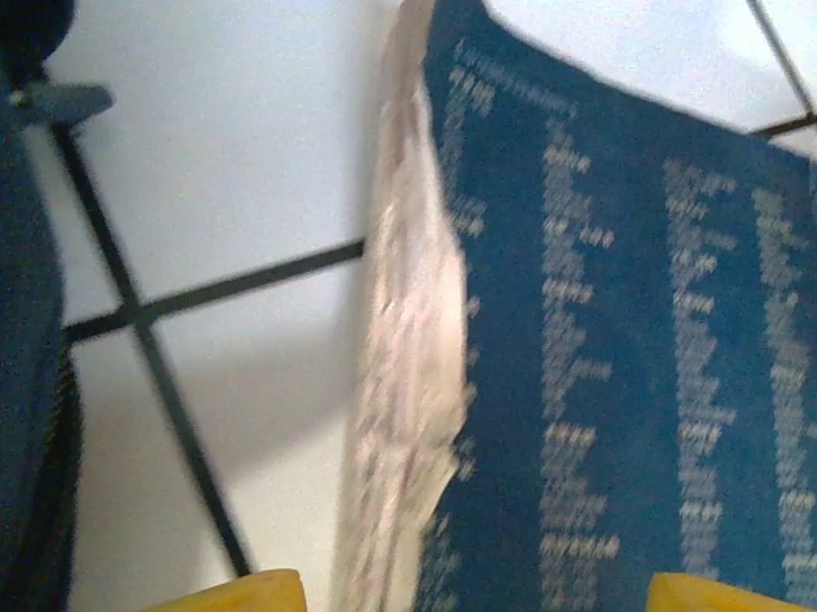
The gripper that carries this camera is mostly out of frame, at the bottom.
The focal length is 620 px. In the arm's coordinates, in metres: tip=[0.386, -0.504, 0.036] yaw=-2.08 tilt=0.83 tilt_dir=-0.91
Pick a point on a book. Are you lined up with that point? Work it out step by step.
Book: pixel (653, 375)
Going straight down, the gripper lands at: (444, 598)
Offset right in the picture: about 0.048 m
Offset up in the picture: about 0.044 m
Picture right, in the arm's axes = (cos(yaw), sin(yaw)) = (cos(-2.08), sin(-2.08)) = (-0.487, -0.873)
Picture up, in the arm's axes = (-sin(yaw), cos(yaw)) = (0.873, -0.487)
Move = offset right * picture right + offset up * picture up = 0.048 * (-0.487, -0.873) + 0.044 * (0.873, -0.487) = (0.015, -0.063) m
Goal = tip + move = (0.386, -0.504) + (0.015, -0.063) = (0.401, -0.567) m
Distance to move = sqrt(0.015^2 + (-0.063)^2) = 0.065 m
Lined up (within 0.02 m)? 0.065 >= 0.02, so no
